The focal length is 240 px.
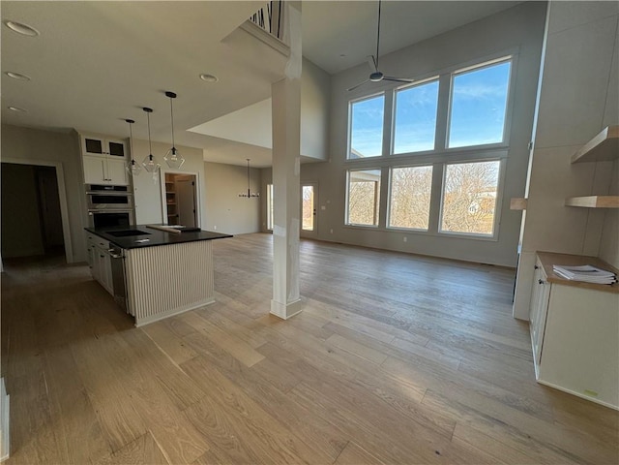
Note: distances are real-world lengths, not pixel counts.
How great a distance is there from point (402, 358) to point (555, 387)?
41.9 inches

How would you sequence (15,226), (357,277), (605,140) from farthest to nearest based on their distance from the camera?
(15,226)
(357,277)
(605,140)

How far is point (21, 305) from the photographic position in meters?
3.09

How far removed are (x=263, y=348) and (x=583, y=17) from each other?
4400mm

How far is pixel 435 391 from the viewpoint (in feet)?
5.81

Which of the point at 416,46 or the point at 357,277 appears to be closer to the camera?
the point at 357,277

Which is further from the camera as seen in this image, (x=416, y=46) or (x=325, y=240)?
(x=325, y=240)

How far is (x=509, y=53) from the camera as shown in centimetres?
489

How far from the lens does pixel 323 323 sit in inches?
107

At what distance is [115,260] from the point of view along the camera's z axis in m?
2.92

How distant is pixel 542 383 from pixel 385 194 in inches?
213

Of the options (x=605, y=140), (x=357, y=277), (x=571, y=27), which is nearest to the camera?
(x=605, y=140)

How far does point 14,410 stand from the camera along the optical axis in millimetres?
1577

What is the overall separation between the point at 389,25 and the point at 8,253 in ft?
32.8

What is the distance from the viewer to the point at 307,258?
19.1 ft

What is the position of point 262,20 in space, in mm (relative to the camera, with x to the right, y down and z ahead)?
(-458, -2062, 2385)

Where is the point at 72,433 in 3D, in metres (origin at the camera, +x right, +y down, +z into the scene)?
(-1.38, 1.17, 1.42)

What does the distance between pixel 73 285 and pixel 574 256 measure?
260 inches

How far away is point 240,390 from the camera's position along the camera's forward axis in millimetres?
1760

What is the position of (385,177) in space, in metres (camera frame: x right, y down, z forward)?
(2.10, -1.51, 6.77)

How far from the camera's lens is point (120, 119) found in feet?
13.2

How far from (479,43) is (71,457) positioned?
8166mm

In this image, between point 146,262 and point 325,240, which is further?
point 325,240
